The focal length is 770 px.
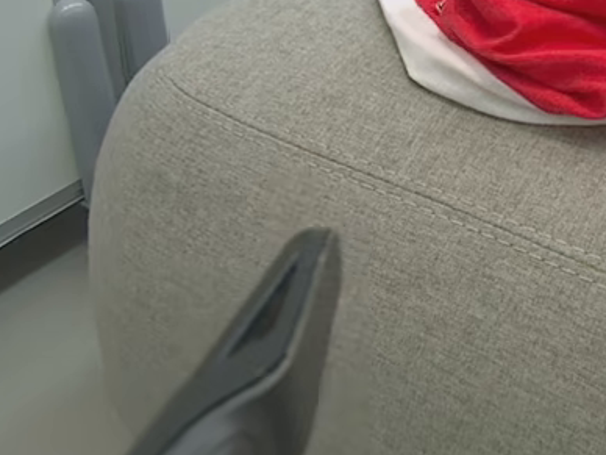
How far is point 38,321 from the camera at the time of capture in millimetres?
672

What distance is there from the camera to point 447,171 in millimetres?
283

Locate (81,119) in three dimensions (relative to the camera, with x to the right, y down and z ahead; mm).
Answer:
(-173, -88, 663)

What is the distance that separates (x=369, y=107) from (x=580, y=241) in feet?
0.335

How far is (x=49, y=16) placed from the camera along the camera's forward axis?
1.994 feet

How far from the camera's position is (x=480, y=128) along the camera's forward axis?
0.289 metres

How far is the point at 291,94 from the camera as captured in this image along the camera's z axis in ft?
1.060

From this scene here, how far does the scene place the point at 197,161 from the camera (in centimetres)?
33.3

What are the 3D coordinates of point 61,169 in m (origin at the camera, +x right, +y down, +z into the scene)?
(-0.193, -0.049, 0.681)

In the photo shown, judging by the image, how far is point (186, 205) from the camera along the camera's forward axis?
336 millimetres

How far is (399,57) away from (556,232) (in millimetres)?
108

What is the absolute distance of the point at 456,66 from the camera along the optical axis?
289 mm

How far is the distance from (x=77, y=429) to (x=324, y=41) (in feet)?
1.241

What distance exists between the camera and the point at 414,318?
280 mm

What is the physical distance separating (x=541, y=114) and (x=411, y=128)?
0.051 metres

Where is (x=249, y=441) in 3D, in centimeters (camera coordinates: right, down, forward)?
(-0.5, 2.1, 7.9)

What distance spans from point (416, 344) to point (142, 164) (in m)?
0.149
